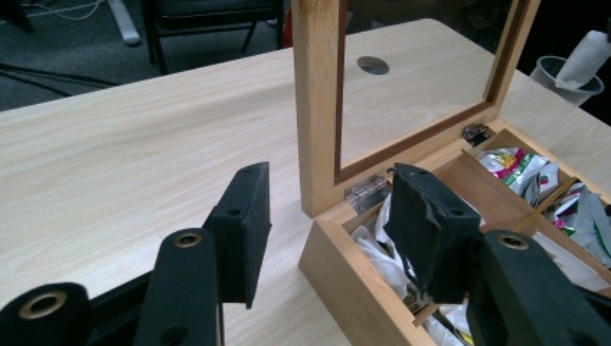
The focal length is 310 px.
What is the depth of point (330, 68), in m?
0.151
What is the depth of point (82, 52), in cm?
135.3
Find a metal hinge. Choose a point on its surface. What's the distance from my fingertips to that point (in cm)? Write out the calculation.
Where the fingertips would meet: pixel (332, 193), depth ≈ 11.4 cm
Metal hinge: pixel (369, 191), depth ≈ 21.7 cm
Ahead = object depth - fingertip depth = 21.7 - 11.4 = 10.3 cm
Right of the fingertips ≈ 3.5 cm
Down from the fingertips ≈ 0.5 cm
Total distance = sqrt(ahead^2 + right^2 + down^2) = sqrt(10.3^2 + 3.5^2 + 0.5^2) = 10.9 cm
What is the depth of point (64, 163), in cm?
27.8
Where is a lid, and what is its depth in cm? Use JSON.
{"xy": [394, 90], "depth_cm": 20.5}
